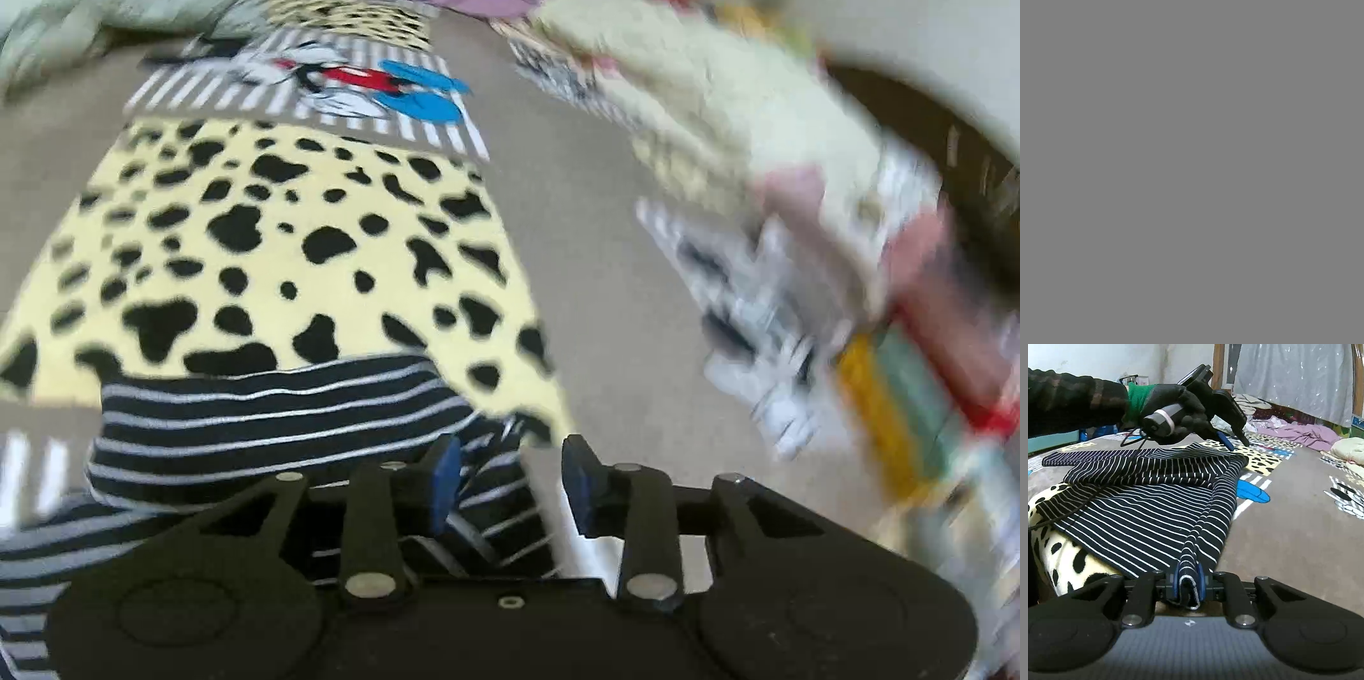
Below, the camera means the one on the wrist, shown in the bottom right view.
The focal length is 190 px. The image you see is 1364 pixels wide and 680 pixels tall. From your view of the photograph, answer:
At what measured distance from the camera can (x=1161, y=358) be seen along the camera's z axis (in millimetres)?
1832

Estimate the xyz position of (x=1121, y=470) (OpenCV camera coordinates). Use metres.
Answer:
(-0.136, -0.078, 0.331)

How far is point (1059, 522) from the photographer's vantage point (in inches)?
7.88

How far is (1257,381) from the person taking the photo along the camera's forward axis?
1413 mm

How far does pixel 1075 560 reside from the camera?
0.548 feet

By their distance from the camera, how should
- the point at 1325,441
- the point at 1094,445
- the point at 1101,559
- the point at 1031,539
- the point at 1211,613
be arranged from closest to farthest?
1. the point at 1211,613
2. the point at 1101,559
3. the point at 1031,539
4. the point at 1094,445
5. the point at 1325,441

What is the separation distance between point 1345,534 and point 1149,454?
17.24 inches

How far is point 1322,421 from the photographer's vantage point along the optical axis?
127.8 cm

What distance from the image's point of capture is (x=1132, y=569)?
160mm

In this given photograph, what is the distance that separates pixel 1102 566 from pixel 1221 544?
12.1 centimetres

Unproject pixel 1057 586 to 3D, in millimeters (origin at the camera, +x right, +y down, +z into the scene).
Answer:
(-144, 77, 152)

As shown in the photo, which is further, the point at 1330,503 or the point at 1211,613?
the point at 1330,503

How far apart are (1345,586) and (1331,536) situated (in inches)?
4.03

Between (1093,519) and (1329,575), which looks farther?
(1093,519)

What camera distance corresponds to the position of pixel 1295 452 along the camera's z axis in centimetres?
79.7

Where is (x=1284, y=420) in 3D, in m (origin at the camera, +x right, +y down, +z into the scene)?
(0.794, -0.821, 1.438)

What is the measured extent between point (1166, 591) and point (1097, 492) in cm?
24.5

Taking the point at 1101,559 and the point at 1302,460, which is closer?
the point at 1101,559

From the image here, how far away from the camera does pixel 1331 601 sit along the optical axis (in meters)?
0.140

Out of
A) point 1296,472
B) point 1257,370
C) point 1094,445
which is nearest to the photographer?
point 1296,472

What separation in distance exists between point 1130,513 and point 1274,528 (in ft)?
0.619

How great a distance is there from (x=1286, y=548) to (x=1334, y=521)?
15.6cm

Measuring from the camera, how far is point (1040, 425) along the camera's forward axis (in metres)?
0.184
